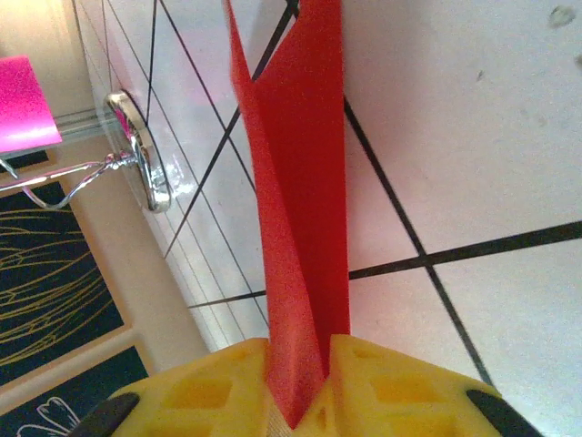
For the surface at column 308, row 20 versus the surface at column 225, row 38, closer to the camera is the surface at column 308, row 20.
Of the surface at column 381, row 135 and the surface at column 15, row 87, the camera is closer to the surface at column 381, row 135.
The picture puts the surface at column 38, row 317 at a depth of 626 mm.
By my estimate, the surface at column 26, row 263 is 638 mm from the camera.
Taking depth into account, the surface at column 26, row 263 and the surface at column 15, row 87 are 443 mm apart.
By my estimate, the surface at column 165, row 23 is 226 mm from the camera.
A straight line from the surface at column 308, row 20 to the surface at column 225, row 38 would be 68 mm long.
